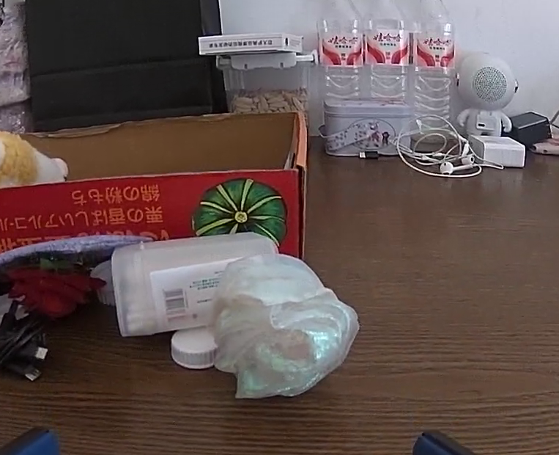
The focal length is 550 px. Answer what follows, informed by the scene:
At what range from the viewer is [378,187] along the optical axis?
539 mm

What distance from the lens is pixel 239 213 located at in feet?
1.118

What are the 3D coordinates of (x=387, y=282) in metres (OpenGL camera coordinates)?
(0.070, -0.034, -0.347)

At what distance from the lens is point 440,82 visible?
2.323 ft

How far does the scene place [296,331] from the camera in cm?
21.3

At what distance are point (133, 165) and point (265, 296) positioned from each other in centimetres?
38.6

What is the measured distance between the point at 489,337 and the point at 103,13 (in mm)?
610

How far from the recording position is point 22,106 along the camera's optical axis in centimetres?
71.5

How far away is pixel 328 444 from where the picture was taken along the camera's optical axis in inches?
8.30

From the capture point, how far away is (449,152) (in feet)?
2.143

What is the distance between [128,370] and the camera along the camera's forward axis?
262 millimetres

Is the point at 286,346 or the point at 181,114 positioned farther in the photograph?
the point at 181,114

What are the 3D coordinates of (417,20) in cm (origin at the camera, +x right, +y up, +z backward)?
(19.1, 28.9, -70.1)

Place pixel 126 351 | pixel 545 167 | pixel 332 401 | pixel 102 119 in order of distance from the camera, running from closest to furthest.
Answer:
pixel 332 401
pixel 126 351
pixel 545 167
pixel 102 119

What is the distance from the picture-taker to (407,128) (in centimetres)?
65.8

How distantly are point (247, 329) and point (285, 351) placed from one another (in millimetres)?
18

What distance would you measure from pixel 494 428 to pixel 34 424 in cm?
20.9

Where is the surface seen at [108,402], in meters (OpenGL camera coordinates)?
(-0.080, -0.081, -0.238)

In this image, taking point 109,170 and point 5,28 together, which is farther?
point 5,28

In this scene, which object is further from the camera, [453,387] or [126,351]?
[126,351]

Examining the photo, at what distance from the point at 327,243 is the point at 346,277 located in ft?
0.196

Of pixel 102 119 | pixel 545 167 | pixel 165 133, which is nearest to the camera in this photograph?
pixel 165 133

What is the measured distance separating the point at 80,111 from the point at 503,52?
1.984ft
